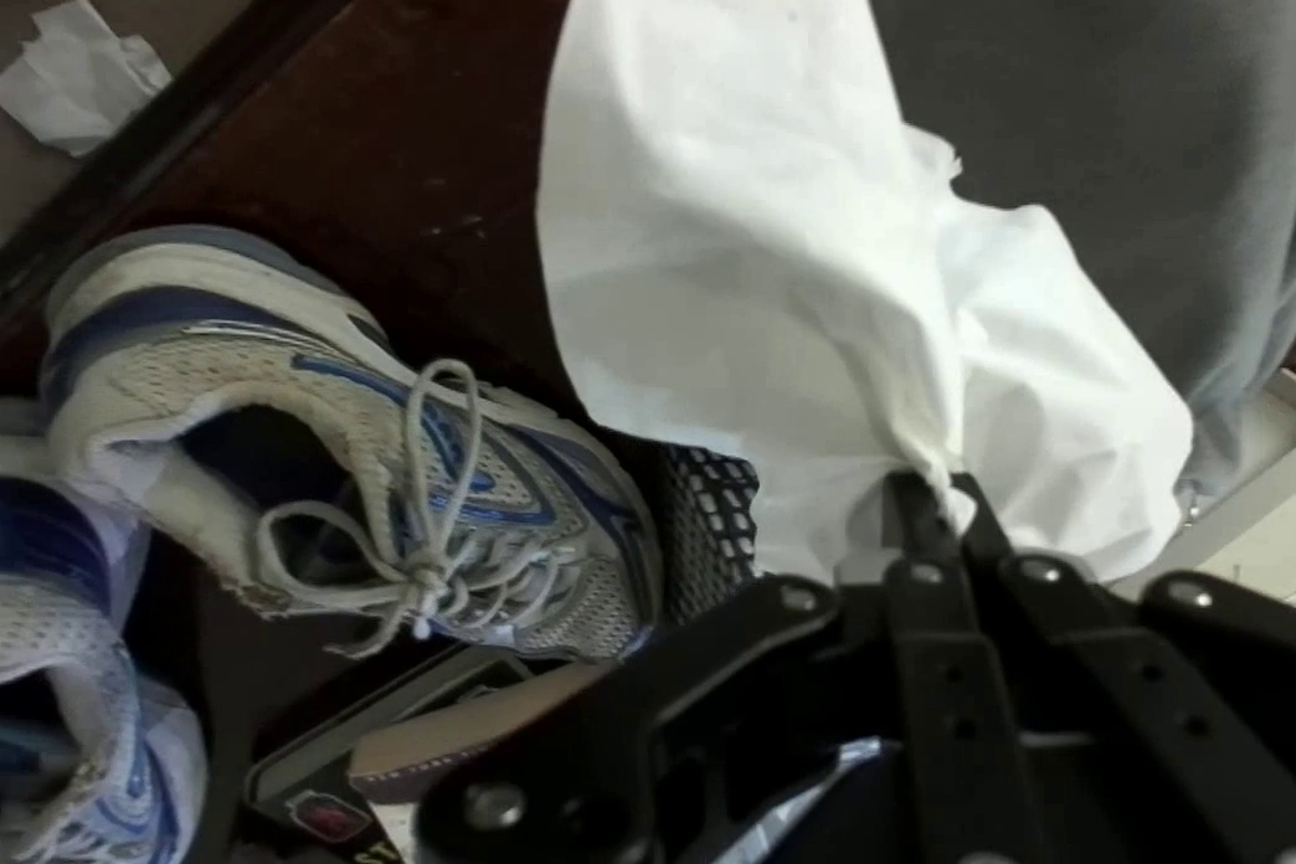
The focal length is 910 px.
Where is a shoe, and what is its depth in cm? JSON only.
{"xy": [216, 359], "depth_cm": 28.4}
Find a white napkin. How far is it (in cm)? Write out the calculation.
Location: (85, 73)
Opposite edges: (28, 129), (114, 34)
Apparent span = sqrt((114 - 28)^2 + (129 - 34)^2) = 128 px
Physical span ≈ 14.2 cm
Distance from the camera = focal length * physical span / apparent span = 910 * 14.2 / 128 = 101.0 cm
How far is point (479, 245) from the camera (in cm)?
37.1
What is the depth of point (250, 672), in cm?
44.7
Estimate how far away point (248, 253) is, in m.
0.328
